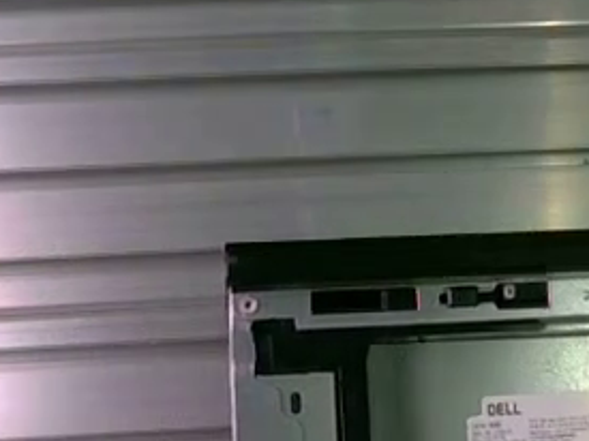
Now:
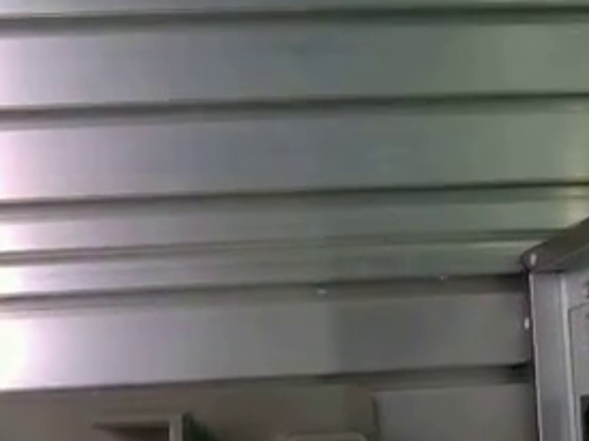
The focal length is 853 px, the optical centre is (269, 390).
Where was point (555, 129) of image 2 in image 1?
[270, 200]
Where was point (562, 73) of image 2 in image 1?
[279, 145]
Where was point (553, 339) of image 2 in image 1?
hidden
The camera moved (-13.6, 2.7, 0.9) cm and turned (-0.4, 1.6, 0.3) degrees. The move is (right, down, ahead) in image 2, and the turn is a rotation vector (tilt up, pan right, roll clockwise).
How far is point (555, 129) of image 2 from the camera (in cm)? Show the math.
Match in image 1: (270, 200)
Lens distortion: small
Corrected for the turn = (270, 200) rotated by (0.4, -1.6, -0.3) degrees = (245, 194)
Disparity in x = 245 − 555 = -310 px
Pixels from centre = 245 − 269 = -24 px
Depth = (focal length × move right − pixels from centre × move ahead) / disparity = (853 × (-13.6) − (-24) × 0.9) / (-310) = (-11600.8 − (-21.6)) / (-310) = -11579.2 / (-310) = 37.4 cm
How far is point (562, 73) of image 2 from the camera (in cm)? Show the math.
Match in image 1: (279, 145)
Lens distortion: small
Corrected for the turn = (279, 145) rotated by (0.4, -1.6, -0.3) degrees = (254, 139)
Disparity in x = 254 − 562 = -308 px
Pixels from centre = 254 − 269 = -15 px
Depth = (focal length × move right − pixels from centre × move ahead) / disparity = (853 × (-13.6) − (-15) × 0.9) / (-308) = (-11600.8 − (-13.5)) / (-308) = -11587.3 / (-308) = 37.6 cm
